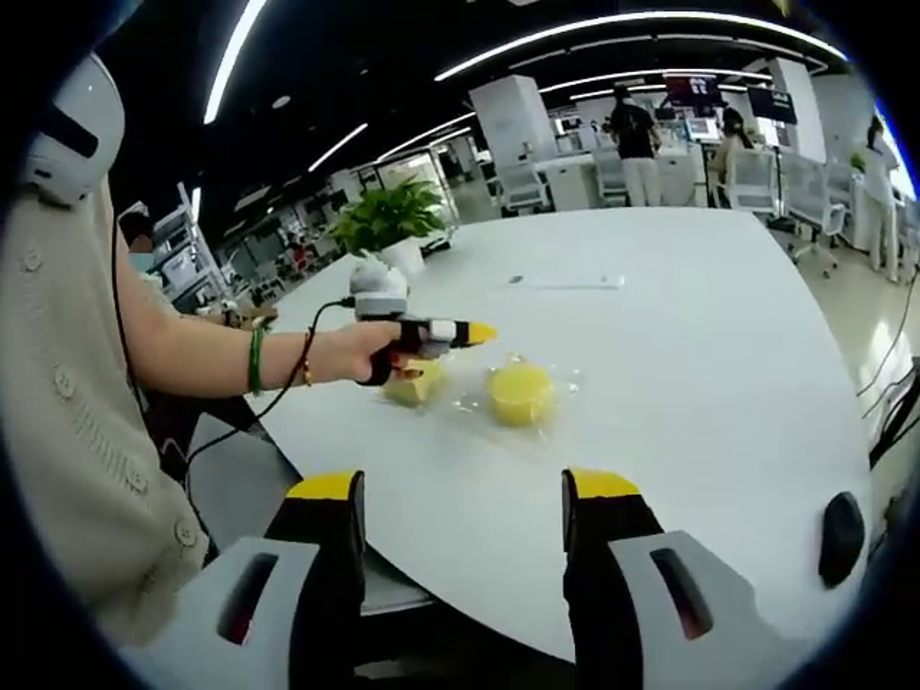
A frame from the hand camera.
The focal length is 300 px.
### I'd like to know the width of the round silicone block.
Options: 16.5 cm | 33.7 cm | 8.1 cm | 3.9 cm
8.1 cm

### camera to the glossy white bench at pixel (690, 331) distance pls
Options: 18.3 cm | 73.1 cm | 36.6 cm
36.6 cm

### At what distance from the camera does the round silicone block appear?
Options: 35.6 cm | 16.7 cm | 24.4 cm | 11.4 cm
35.6 cm

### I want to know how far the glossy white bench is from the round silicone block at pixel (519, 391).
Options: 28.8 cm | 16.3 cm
28.8 cm

